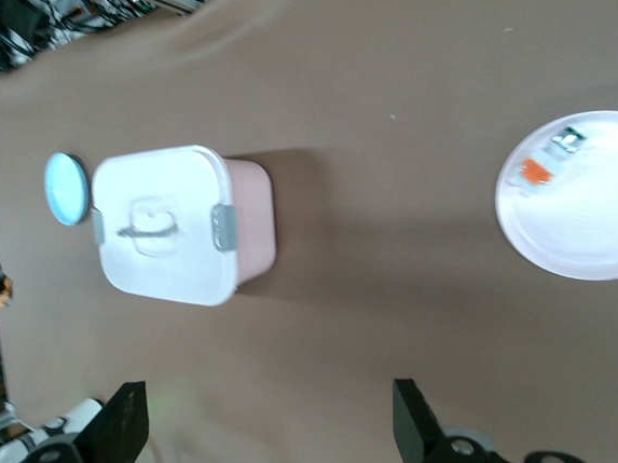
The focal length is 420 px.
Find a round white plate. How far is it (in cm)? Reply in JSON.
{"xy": [577, 229], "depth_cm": 47.4}
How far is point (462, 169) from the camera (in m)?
0.541
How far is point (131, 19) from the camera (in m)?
0.863
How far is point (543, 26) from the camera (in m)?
0.470
